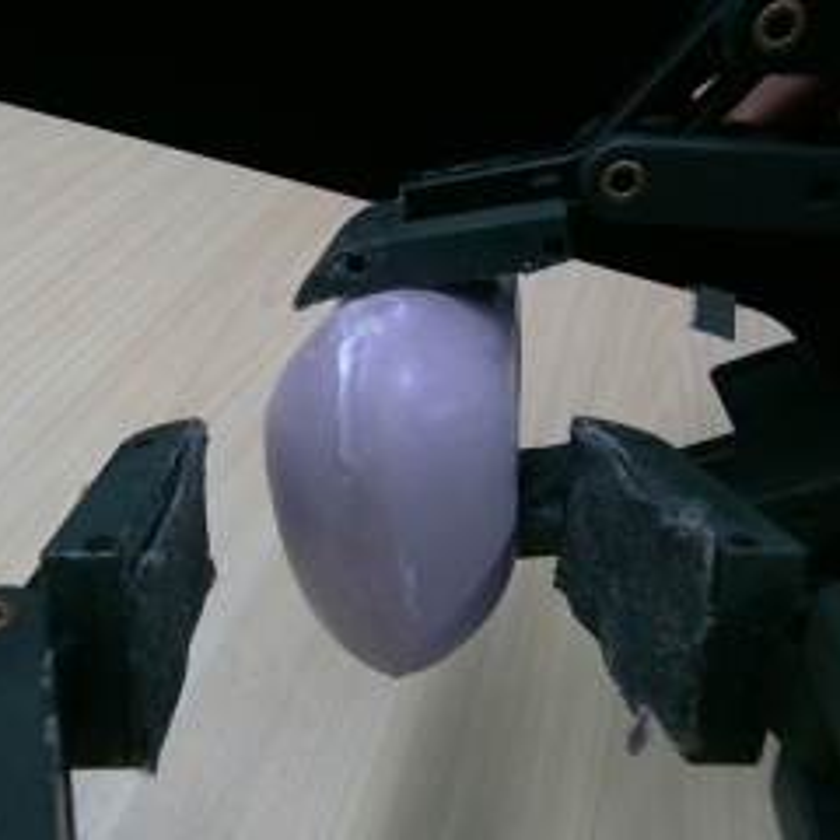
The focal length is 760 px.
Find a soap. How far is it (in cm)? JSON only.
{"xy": [397, 474], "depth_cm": 7.2}
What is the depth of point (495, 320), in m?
0.090
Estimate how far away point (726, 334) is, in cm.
38.4
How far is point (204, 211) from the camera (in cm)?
44.1
